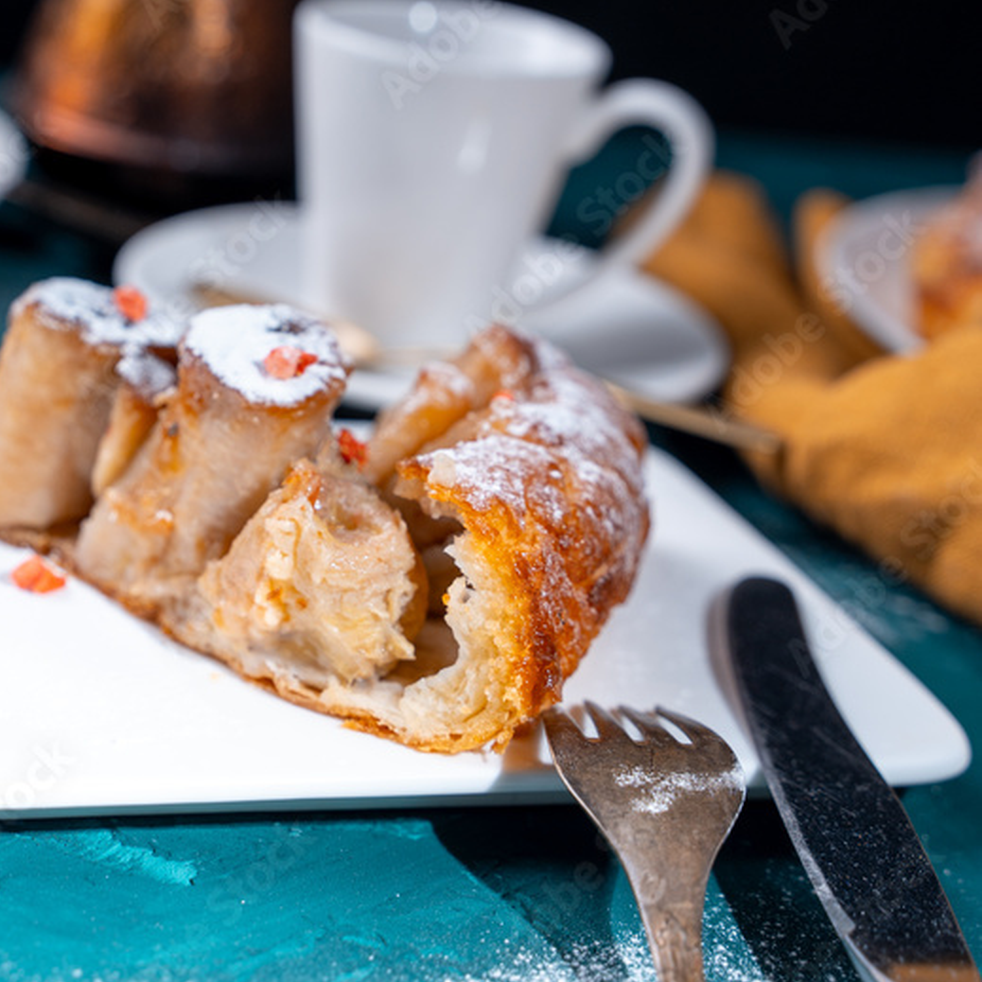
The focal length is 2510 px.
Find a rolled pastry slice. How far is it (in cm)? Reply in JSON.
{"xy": [494, 547], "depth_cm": 38.2}
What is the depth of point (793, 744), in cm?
39.1
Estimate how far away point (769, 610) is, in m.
0.423
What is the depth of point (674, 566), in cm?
43.6
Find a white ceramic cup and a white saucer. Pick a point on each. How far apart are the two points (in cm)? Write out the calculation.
White ceramic cup: at (458, 154), depth: about 50.5 cm
White saucer: at (585, 322), depth: about 54.2 cm
Gap in the image plane: about 4.5 cm
Depth gap = 54.2 - 50.5 = 3.7 cm
Total distance = sqrt(gap in the image plane^2 + depth gap^2) = sqrt(4.5^2 + 3.7^2) = 5.8 cm
